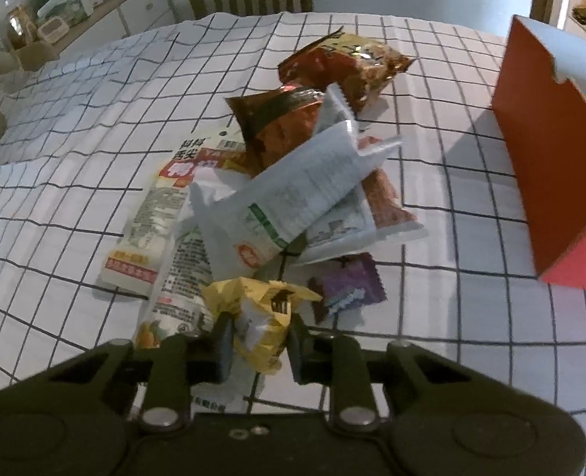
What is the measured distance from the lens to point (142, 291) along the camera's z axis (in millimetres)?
210

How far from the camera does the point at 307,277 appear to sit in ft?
0.694

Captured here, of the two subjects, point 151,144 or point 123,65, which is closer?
point 151,144

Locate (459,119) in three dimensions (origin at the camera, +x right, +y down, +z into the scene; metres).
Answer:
(0.164, -0.114, 0.283)

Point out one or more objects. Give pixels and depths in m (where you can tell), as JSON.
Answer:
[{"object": "red box", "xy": [551, 170]}, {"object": "crumpled yellow wrapper", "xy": [259, 318], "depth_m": 0.125}]

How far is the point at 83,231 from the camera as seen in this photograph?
0.253 m

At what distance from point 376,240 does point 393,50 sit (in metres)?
0.197

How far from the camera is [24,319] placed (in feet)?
0.687

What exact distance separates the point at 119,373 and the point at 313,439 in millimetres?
51

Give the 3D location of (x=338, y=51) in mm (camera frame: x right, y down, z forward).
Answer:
(42, -158, 251)

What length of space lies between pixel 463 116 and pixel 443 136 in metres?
0.045

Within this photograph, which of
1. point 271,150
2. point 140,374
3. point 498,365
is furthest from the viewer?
point 271,150

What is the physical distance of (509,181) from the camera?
0.786 ft

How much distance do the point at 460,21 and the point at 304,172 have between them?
3.840ft

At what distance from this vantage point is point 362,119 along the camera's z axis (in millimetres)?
290

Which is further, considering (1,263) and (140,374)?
(1,263)

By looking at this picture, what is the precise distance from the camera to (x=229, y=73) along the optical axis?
36.2 centimetres

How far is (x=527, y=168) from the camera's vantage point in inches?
8.62
